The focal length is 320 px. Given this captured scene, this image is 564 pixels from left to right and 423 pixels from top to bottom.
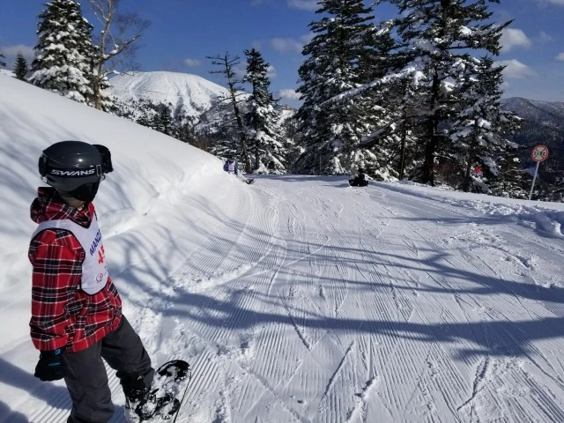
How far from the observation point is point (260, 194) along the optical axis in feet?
37.6

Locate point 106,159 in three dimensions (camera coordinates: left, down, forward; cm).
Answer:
(111, -33, 201)

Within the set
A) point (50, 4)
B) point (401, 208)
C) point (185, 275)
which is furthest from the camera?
point (50, 4)

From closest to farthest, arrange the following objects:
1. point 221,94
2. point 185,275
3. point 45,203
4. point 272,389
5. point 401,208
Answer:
point 45,203 → point 272,389 → point 185,275 → point 401,208 → point 221,94

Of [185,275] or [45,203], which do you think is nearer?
[45,203]

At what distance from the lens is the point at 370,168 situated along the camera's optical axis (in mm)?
22609

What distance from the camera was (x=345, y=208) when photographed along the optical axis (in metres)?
9.07

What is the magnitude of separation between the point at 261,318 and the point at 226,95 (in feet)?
87.0

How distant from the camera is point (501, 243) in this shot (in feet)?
18.6

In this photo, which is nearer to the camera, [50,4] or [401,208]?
[401,208]

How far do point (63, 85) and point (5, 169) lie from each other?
63.1 ft

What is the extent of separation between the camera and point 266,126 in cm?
2816

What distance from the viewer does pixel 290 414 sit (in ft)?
7.75

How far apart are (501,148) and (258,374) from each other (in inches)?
836

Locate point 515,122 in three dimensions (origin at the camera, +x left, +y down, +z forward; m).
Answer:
(-13.00, -4.92, 17.66)

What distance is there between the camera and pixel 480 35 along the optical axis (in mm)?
13266

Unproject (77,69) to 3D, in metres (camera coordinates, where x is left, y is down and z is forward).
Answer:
(12.67, -8.80, 19.64)

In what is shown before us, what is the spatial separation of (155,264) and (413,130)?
55.8 ft

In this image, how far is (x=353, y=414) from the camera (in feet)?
7.76

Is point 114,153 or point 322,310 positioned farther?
point 114,153

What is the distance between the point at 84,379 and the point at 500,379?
3.12m

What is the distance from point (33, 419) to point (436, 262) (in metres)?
5.16

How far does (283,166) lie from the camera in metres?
30.8
